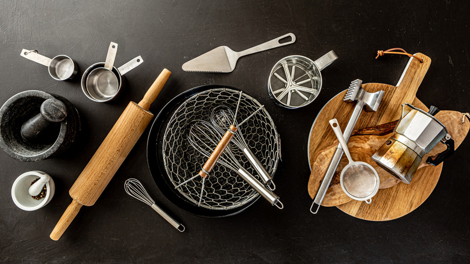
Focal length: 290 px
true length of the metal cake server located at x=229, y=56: 25.8 cm
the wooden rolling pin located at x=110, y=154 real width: 5.5 cm
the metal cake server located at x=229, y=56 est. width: 5.3 cm
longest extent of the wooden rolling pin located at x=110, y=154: 41.7 cm
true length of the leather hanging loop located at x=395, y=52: 10.2 cm
